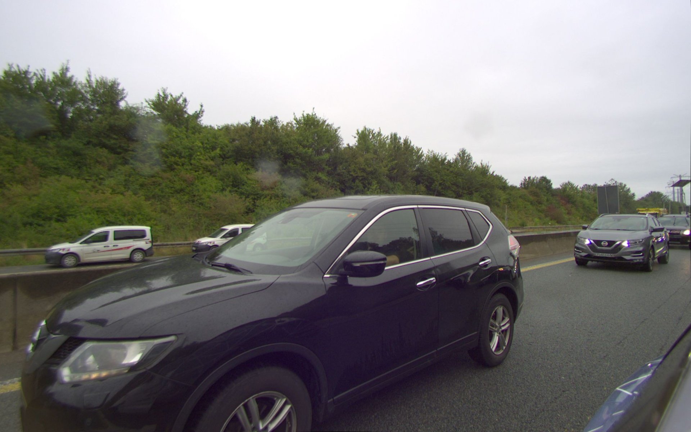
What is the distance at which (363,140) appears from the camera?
160ft

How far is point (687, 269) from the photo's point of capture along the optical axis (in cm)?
995

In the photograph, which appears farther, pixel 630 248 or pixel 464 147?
pixel 464 147

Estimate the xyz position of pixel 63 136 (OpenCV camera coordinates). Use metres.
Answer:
(-23.63, -6.14, 30.42)

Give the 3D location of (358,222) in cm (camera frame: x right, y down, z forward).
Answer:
(12, 7, 251)

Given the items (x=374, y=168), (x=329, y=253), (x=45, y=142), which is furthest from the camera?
(x=374, y=168)

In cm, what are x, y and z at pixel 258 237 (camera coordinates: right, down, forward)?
(-79, 24, 343)

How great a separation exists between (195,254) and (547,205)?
87.5 metres

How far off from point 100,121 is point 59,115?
10.7 ft

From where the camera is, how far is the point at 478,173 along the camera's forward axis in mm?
62835

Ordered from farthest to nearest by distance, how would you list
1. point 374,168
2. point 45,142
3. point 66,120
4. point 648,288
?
point 374,168
point 66,120
point 45,142
point 648,288

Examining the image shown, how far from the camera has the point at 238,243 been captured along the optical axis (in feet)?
11.0

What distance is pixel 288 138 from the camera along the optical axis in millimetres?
37922

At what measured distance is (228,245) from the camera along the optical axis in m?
3.26

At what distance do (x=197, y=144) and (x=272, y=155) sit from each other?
7.04 meters

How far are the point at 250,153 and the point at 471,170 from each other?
4220cm

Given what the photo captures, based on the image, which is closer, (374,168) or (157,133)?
(157,133)

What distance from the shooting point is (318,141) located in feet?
136

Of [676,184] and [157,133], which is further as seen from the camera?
[676,184]

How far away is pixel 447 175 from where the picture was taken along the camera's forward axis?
177ft

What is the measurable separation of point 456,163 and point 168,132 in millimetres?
42556

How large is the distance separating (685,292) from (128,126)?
36.5 meters

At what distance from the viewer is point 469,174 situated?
6052 cm
